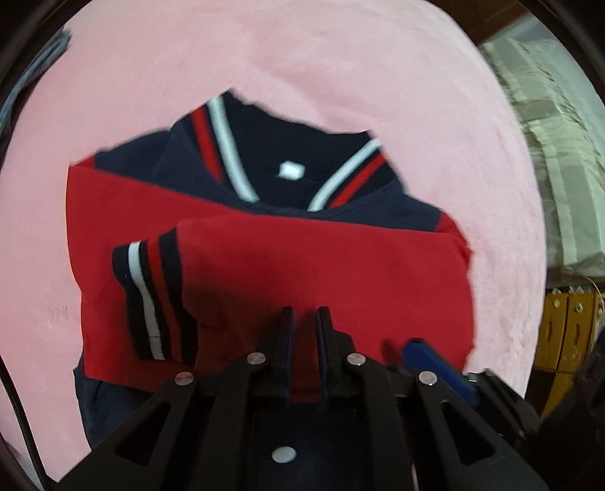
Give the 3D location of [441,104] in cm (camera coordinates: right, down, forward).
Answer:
(18.5, -20.1, 21.8)

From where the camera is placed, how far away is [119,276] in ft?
0.328

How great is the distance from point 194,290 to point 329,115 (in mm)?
160

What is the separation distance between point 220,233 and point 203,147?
0.067 m

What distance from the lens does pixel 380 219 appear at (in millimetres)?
165

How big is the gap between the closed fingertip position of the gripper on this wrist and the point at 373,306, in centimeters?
4.4

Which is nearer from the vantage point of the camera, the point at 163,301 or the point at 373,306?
the point at 163,301

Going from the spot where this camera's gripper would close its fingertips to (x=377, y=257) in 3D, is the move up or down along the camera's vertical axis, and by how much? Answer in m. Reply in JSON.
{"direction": "up", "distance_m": 0.034}

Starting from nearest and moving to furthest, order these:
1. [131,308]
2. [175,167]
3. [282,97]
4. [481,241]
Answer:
1. [131,308]
2. [175,167]
3. [282,97]
4. [481,241]

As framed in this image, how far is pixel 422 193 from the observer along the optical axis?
0.601 ft

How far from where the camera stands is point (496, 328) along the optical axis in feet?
0.707

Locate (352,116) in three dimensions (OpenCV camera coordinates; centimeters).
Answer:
(4.2, -11.8, 16.8)

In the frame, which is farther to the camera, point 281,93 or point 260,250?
point 281,93

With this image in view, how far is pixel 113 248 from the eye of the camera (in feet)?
0.330

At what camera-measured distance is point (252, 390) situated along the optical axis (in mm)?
65

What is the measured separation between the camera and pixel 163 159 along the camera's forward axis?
4.87 inches

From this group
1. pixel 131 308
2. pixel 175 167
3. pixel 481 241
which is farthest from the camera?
pixel 481 241

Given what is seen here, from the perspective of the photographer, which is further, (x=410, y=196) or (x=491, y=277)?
(x=491, y=277)

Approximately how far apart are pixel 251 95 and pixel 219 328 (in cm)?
16.1

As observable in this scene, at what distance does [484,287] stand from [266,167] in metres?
0.262

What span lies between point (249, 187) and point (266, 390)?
118mm

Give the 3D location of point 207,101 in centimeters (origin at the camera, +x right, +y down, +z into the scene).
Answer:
(-6.9, -11.2, 13.1)

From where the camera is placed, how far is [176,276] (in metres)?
0.105

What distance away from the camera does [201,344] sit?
109mm

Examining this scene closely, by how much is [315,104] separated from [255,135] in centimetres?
6.0

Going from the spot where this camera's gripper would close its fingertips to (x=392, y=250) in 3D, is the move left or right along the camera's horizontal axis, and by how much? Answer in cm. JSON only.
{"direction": "right", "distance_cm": 6.0}

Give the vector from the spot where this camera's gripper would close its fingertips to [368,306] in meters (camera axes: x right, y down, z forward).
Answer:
(0.039, -0.005, 0.002)
